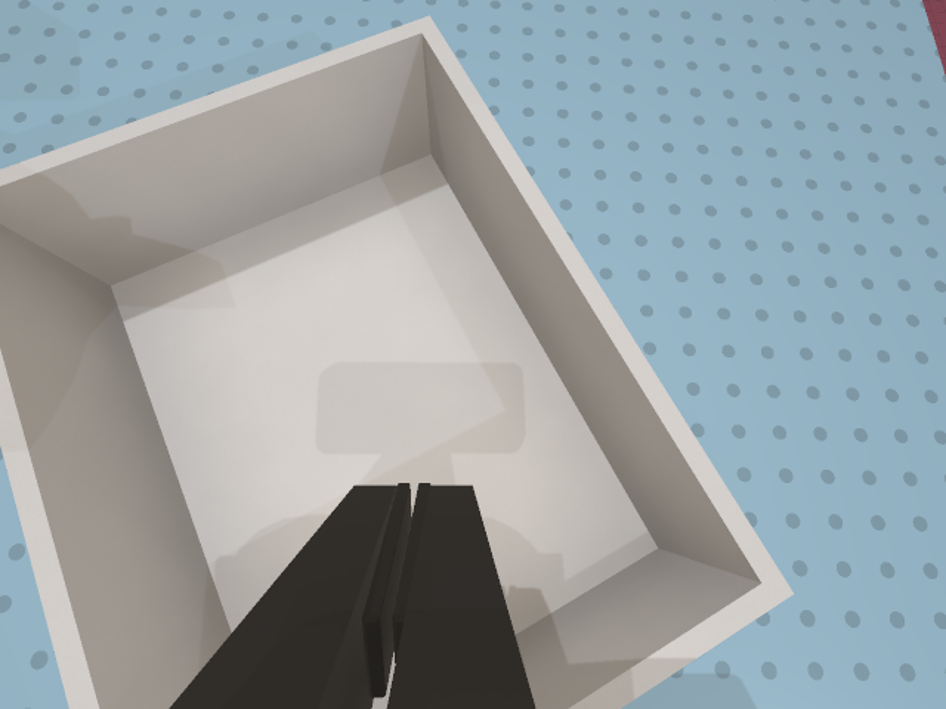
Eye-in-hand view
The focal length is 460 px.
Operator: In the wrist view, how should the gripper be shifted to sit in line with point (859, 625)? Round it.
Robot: 15 centimetres to the right, then 9 centimetres down
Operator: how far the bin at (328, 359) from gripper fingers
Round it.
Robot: 11 centimetres
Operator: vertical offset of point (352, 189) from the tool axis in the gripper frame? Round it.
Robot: 6 centimetres up
